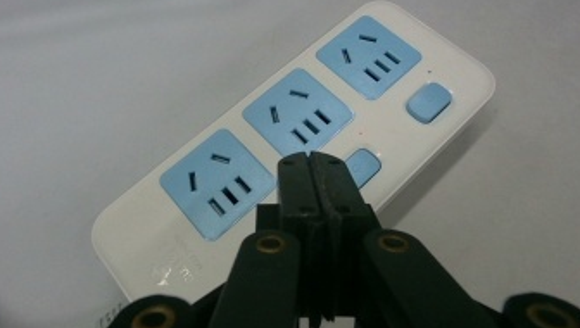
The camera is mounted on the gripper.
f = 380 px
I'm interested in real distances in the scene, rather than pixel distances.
Q: Can you estimate how far point (26, 40) is from point (64, 75)?
A: 1.5 inches
Q: Point (64, 75) vs point (346, 87): is the first one nearer the camera? Return a boolean.
A: false
Q: depth check: point (544, 64) beyond point (237, 151)? Return a boolean.
A: true
Q: Is point (26, 40) or point (510, 175) the nearer one?
A: point (510, 175)
Q: What's the depth of point (544, 104) in this frame?
A: 7.3 inches
Q: What's the 3D distance point (346, 87) to point (544, 64)?
A: 4.5 inches
